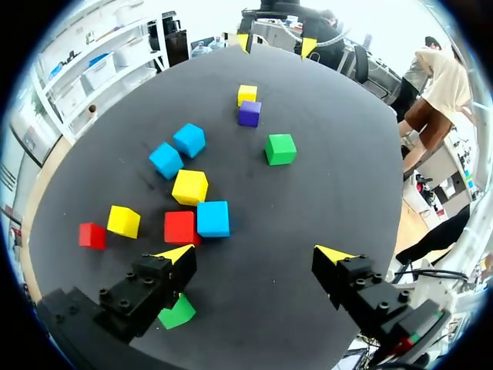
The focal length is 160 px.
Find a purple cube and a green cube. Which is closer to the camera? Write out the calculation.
Purple cube: pixel (250, 108), depth: about 22.1 cm
Green cube: pixel (280, 148), depth: about 19.2 cm
Depths: 19.2 < 22.1
Answer: green cube
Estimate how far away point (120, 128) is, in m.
0.229
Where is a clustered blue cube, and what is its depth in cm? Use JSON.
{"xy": [166, 159], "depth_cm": 17.2}
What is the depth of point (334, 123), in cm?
27.5
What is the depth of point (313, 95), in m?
0.316
